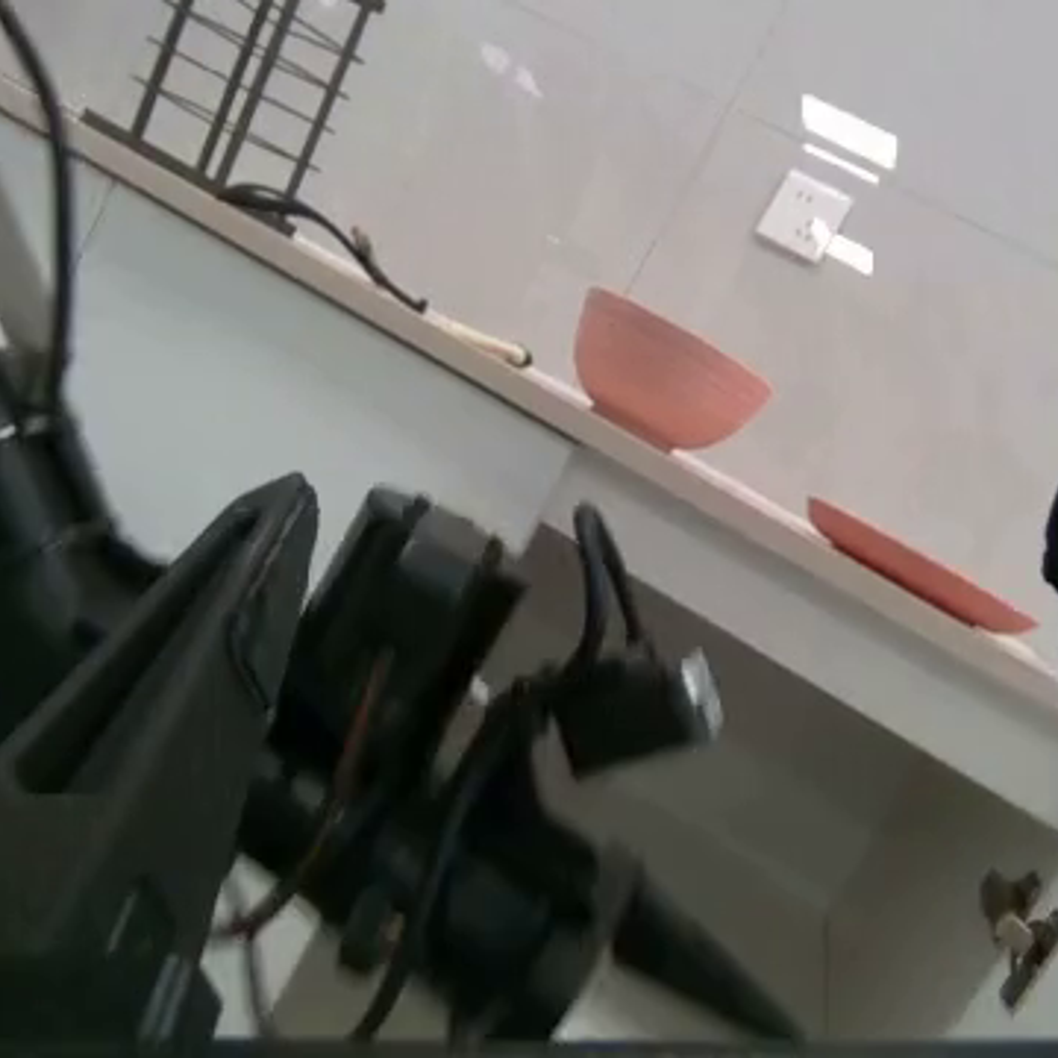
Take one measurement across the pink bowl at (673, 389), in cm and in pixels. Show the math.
Actual span ≈ 12.6 cm
Opposite edges: (578, 338), (741, 425)
Span in the image = √((741 − 578)² + (425 − 338)²) = 185 px
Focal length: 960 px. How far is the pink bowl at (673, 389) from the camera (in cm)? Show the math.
Distance = focal length × actual span / span in the image = 960 × 12.6 / 185 = 65.4 cm
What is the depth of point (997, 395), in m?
1.098
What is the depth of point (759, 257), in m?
1.158
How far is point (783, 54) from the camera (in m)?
1.145
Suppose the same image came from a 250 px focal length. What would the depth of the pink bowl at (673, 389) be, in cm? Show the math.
Distance = focal length × actual span / span in the image = 250 × 12.6 / 185 = 17.0 cm
